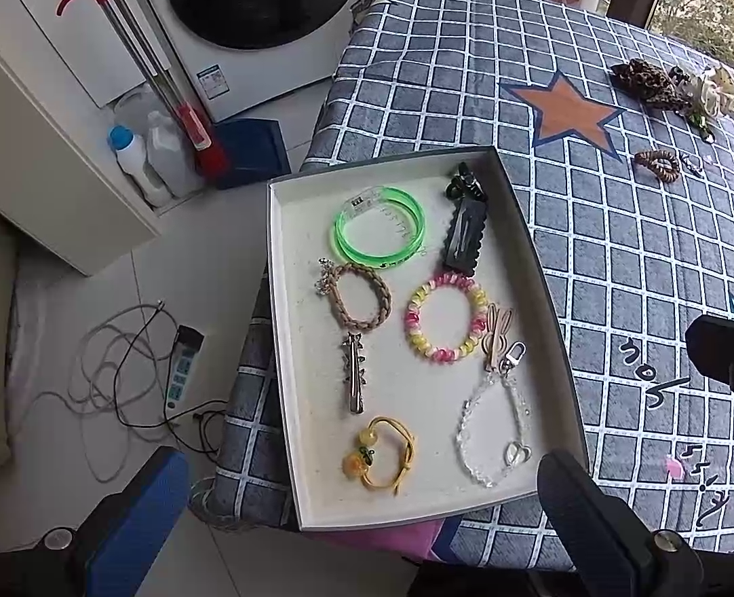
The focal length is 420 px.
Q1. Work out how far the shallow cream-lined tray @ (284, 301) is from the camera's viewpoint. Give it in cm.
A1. 34.8 cm

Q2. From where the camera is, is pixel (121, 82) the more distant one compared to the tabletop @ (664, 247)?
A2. Yes

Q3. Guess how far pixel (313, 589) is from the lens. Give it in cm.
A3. 72.7 cm

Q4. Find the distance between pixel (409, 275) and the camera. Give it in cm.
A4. 35.0 cm

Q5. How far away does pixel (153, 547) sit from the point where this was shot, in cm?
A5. 7.8 cm

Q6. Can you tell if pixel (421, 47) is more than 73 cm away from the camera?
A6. No

